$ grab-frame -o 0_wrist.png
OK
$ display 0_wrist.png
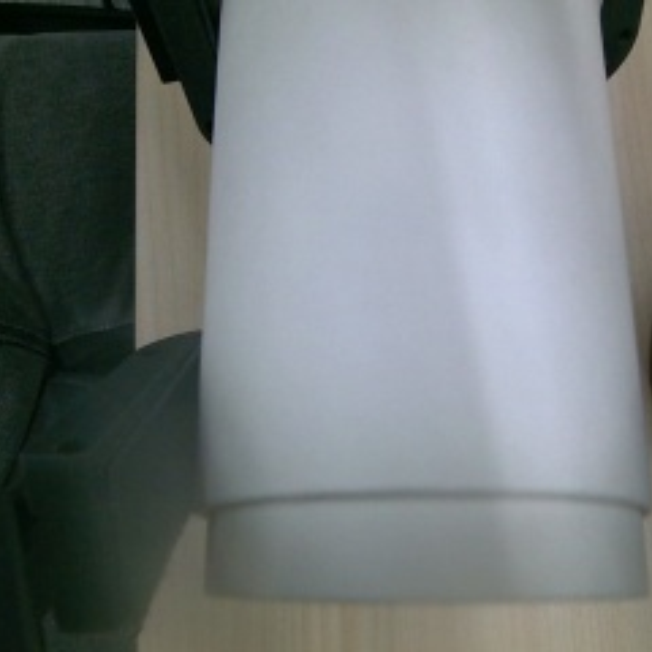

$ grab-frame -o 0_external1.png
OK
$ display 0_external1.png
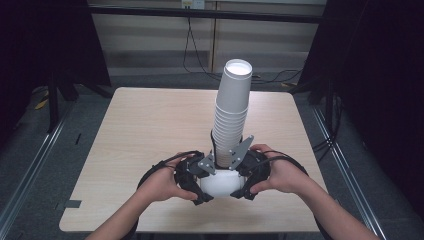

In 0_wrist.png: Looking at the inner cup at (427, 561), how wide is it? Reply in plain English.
A gripper closing on the inner cup at (427, 561) needs an opening of about 0.5 in.
